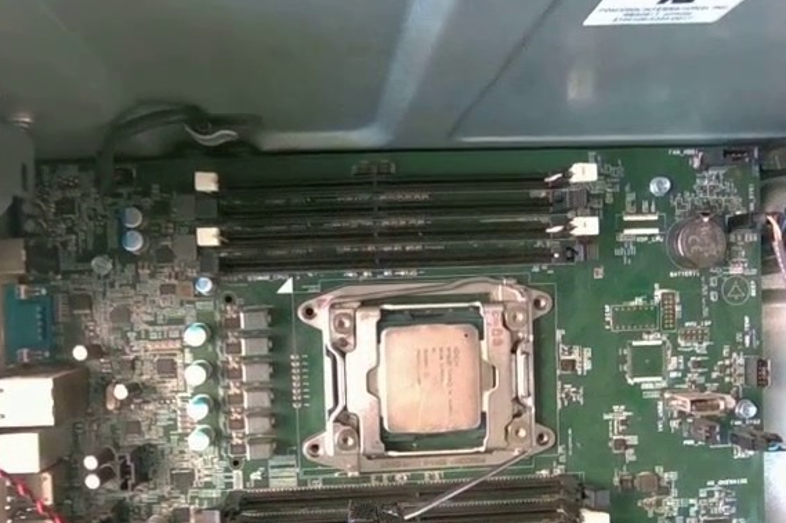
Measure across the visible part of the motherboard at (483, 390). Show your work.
Real size: about 28.0 cm
Opposite edges: (89, 390), (760, 390)
Size in the image = 760 - 89 = 671 px
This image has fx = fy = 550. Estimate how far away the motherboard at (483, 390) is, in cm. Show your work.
Distance from the camera = focal length * real size / size in the image = 550 * 28.0 / 671 = 23.0 cm
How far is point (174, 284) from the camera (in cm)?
21.8
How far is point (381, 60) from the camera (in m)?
0.143
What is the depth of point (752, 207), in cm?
22.7
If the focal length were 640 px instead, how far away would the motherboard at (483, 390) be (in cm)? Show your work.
Distance from the camera = focal length * real size / size in the image = 640 * 28.0 / 671 = 26.7 cm
